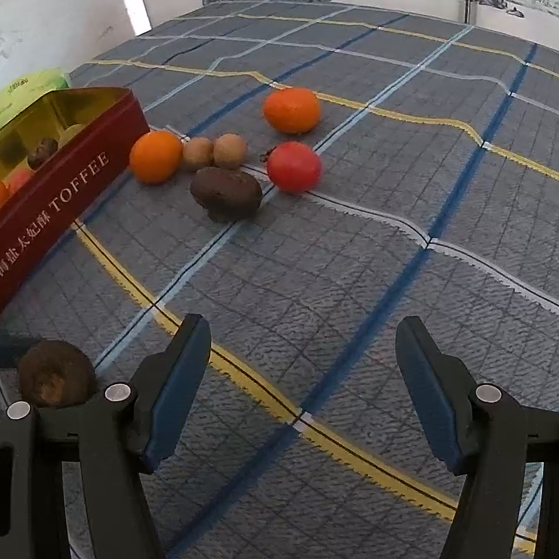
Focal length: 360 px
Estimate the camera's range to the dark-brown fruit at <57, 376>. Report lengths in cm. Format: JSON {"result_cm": 12}
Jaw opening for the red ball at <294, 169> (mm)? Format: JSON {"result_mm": 32}
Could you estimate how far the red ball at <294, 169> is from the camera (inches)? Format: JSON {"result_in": 8}
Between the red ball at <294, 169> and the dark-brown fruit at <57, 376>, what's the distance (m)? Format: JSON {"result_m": 0.17}
